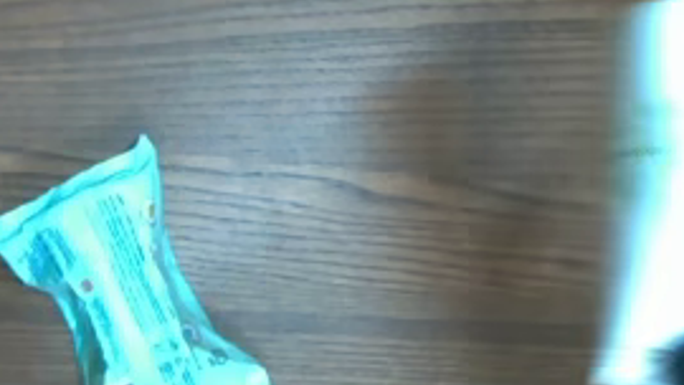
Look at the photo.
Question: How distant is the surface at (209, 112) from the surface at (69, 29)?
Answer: Approx. 76 mm.

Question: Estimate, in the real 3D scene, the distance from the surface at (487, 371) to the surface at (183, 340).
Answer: Approx. 161 mm.

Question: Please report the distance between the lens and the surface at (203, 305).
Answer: Approx. 390 mm.

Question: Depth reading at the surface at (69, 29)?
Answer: Approx. 383 mm.

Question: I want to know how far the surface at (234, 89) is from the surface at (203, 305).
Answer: Approx. 105 mm.

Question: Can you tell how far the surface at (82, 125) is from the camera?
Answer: Approx. 382 mm.

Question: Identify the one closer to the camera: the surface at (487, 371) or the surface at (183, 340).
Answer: The surface at (183, 340).

